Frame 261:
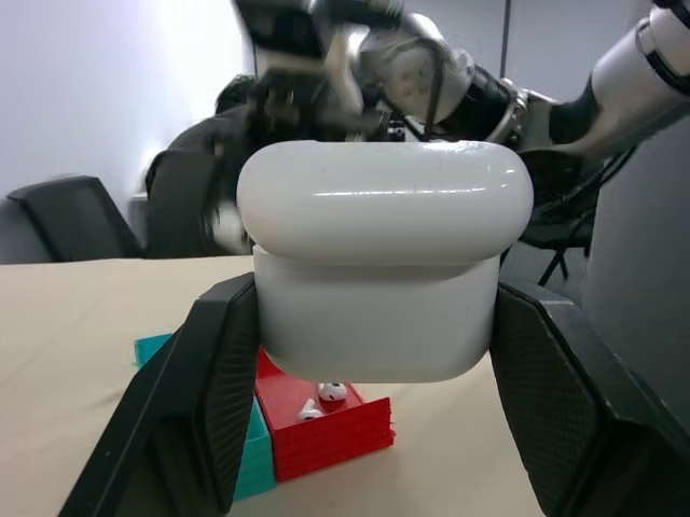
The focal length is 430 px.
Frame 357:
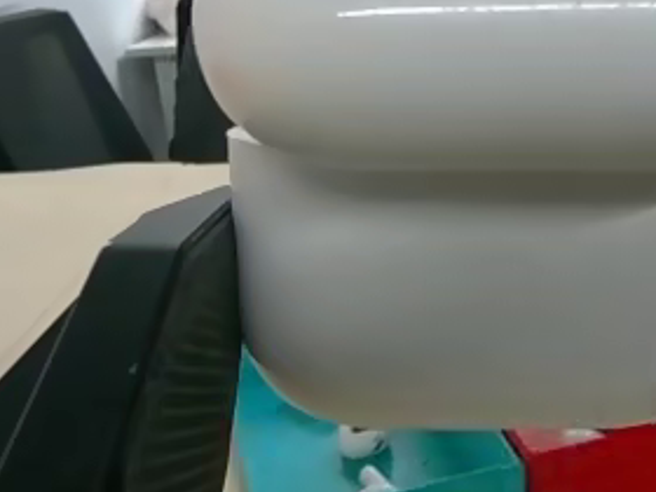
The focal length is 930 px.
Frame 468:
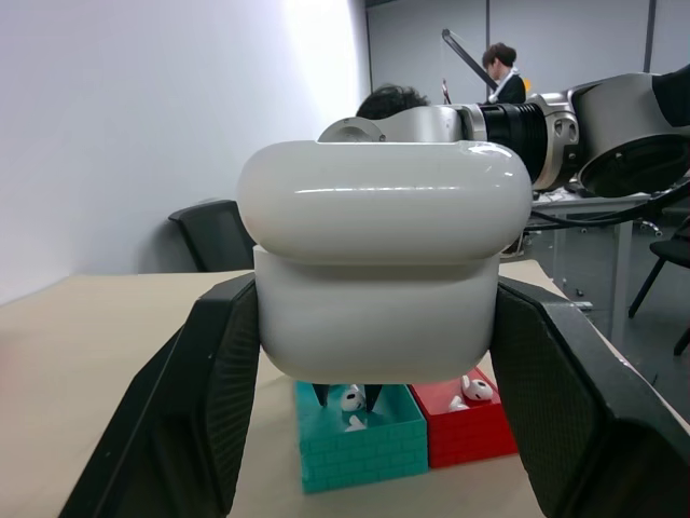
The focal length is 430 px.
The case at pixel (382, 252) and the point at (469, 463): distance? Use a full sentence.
In the real scene, the case at pixel (382, 252) and the point at (469, 463) are separated by 25.0 cm, point to point.

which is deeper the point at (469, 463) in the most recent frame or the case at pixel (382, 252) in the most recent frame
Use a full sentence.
Of the point at (469, 463) in the most recent frame and the case at pixel (382, 252) in the most recent frame, the one farther from the camera is the point at (469, 463) in the most recent frame.

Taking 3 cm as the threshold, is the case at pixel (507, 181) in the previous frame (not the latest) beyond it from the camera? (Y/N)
Y

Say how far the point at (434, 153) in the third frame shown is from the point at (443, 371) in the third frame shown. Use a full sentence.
The direct distance between the point at (434, 153) in the third frame shown and the point at (443, 371) in the third frame shown works out to 4.4 cm.

